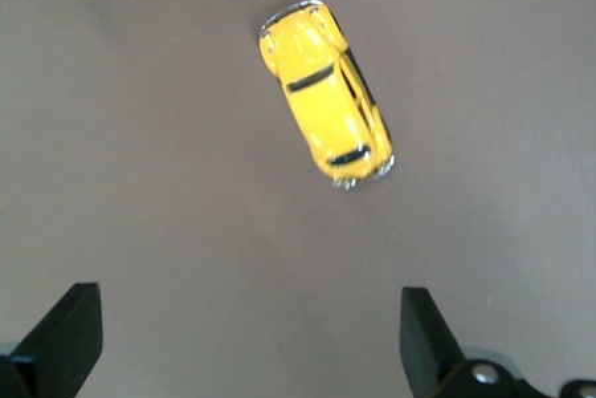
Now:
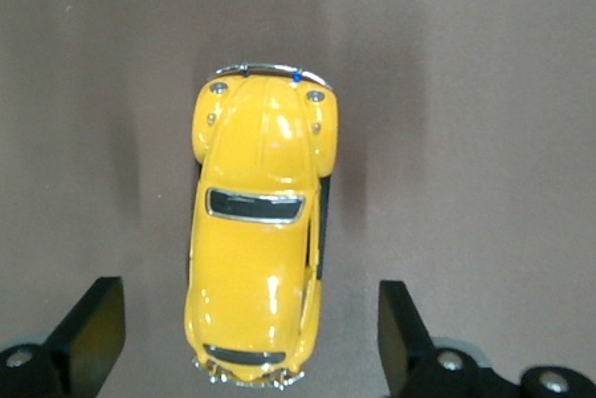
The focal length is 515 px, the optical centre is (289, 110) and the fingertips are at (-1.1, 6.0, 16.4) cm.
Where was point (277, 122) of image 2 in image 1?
[302, 35]
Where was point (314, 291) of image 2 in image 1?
[370, 109]
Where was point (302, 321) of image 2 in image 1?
[371, 126]
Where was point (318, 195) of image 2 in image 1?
[343, 60]
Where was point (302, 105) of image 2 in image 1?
[310, 18]
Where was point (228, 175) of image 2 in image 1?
[292, 73]
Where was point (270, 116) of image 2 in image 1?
[297, 34]
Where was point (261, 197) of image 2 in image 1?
[312, 74]
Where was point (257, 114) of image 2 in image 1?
[290, 37]
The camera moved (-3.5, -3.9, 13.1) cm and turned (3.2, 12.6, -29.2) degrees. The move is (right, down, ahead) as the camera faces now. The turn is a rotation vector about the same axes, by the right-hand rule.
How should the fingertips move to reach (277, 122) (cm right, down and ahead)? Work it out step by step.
Match in image 1: (302, 35)
Lens distortion: small
Corrected for the turn = (302, 35) rotated by (-3.2, -12.6, 29.2) degrees = (221, 50)
Disparity in y = 50 - 122 = -72 px
Pixels from centre = 50 - 110 = -60 px
Depth = (focal length * move down - pixels from centre * move ahead) / disparity = (515 * (-3.9) - (-60) * 13.1) / (-72) = (-2008.5 - (-786)) / (-72) = -1222.5 / (-72) = 17.0 cm
Right of the camera = (x - centre x) * depth / focal length = (277 - 289) * 17.0 / 515 = -0.4 cm
Down from the camera = (y - centre y) * depth / focal length = (122 - 110) * 17.0 / 515 = 0.4 cm
From the fingertips = (right, down, depth) - fingertips = (-0.4, 0.4, 17.0) - (-1.1, 6.0, 16.4) = (0.7, -5.6, 0.6) cm
Between the fingers? no
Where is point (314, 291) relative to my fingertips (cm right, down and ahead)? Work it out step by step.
Match in image 1: (370, 109)
Lens distortion: small
Corrected for the turn = (370, 109) rotated by (-3.2, -12.6, 29.2) degrees = (244, 148)
Disparity in y = 148 - 291 = -143 px
Pixels from centre = 148 - 110 = 38 px
Depth = (focal length * move down - pixels from centre * move ahead) / disparity = (515 * (-3.9) - 38 * 13.1) / (-143) = (-2008.5 - 497.8) / (-143) = -2506.3 / (-143) = 17.5 cm
Right of the camera = (x - centre x) * depth / focal length = (314 - 289) * 17.5 / 515 = 0.8 cm
Down from the camera = (y - centre y) * depth / focal length = (291 - 110) * 17.5 / 515 = 6.2 cm
From the fingertips = (right, down, depth) - fingertips = (0.8, 6.2, 17.5) - (-1.1, 6.0, 16.4) = (1.9, 0.2, 1.1) cm
Between the fingers? maybe
